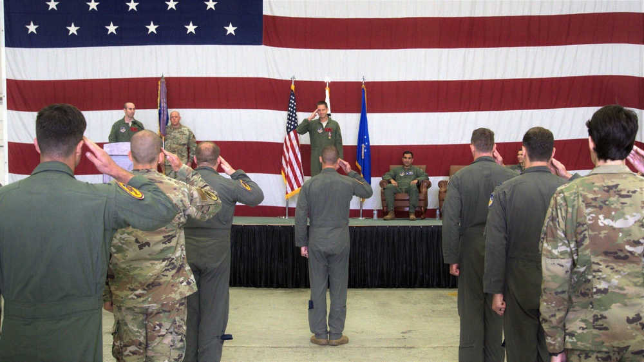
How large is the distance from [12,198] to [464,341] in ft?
9.24

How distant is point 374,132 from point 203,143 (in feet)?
16.6

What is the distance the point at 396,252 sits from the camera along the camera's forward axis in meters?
6.49

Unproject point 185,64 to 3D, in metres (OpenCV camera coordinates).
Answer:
(-2.17, -1.86, 8.56)

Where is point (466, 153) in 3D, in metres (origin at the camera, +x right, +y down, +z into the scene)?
(2.29, -0.43, 8.53)

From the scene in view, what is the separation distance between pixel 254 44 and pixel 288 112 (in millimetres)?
1346

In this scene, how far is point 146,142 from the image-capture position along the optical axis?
8.90 ft

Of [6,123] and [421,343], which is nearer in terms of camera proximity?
[421,343]

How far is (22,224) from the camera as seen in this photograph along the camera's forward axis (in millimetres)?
1755

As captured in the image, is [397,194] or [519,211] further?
[397,194]

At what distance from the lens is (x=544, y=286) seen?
1891mm

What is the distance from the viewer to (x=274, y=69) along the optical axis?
8.52 m

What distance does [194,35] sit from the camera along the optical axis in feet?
28.2

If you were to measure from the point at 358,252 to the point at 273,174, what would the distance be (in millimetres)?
2547

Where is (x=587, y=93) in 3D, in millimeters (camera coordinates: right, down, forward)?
(4180, -1376, 8484)

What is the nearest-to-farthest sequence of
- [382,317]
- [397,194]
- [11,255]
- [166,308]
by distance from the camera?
[11,255]
[166,308]
[382,317]
[397,194]

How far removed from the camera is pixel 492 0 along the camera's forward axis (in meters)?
8.51

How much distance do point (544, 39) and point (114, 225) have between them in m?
8.20

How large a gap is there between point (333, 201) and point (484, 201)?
1.38 meters

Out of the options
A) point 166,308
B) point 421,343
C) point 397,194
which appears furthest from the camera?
point 397,194

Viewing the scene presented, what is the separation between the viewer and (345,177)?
15.3ft

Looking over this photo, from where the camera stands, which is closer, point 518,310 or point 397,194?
point 518,310

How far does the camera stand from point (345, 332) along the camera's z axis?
481cm
